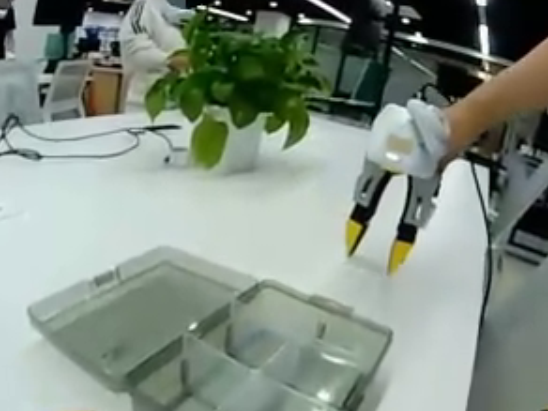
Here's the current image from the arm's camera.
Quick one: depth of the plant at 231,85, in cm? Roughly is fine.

roughly 67 cm

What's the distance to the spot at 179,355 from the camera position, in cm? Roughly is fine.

roughly 24 cm

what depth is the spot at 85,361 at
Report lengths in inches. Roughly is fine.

roughly 8 in

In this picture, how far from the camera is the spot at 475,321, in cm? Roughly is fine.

roughly 38 cm

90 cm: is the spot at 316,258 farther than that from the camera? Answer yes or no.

no

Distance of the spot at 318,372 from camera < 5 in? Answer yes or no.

no

